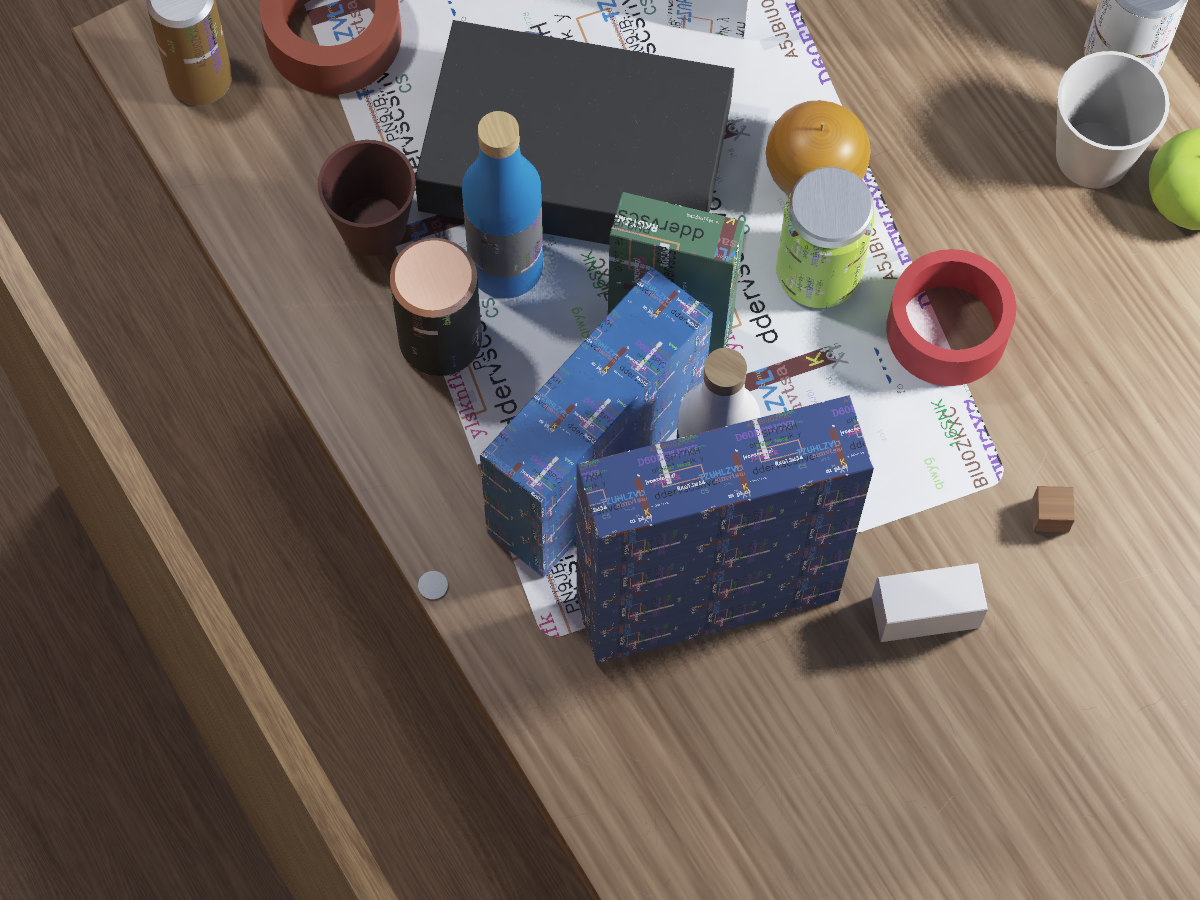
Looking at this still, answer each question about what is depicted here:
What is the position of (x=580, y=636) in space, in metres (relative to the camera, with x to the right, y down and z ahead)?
(-0.015, 0.142, 2.164)

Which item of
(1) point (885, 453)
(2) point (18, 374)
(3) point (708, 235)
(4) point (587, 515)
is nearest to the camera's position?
(4) point (587, 515)

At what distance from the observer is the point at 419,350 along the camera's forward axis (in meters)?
2.196

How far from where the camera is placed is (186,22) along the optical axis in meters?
2.204

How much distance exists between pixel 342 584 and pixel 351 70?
0.917 metres

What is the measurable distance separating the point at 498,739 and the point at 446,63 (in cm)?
54.6

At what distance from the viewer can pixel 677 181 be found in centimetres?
224.0

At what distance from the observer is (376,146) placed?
7.328 feet

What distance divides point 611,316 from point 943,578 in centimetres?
32.1

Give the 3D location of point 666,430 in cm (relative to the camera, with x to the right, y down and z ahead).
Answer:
(5.2, -1.5, 220.1)

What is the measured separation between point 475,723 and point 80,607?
45.0 cm

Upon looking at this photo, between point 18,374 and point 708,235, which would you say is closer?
point 708,235

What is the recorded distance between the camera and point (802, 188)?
85.24 inches

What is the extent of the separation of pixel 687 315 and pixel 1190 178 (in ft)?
1.455

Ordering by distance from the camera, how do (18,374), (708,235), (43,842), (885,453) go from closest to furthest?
(708,235) < (885,453) < (18,374) < (43,842)

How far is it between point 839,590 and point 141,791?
111.6 cm

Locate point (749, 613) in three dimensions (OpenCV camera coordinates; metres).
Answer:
(0.113, 0.123, 2.142)

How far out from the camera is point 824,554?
205.7 centimetres

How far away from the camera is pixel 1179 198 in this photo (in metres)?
2.239

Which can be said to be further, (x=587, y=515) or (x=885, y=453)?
(x=885, y=453)

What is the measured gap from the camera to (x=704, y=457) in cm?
191.2

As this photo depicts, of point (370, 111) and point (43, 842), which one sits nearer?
point (370, 111)

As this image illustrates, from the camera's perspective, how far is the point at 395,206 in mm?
2290
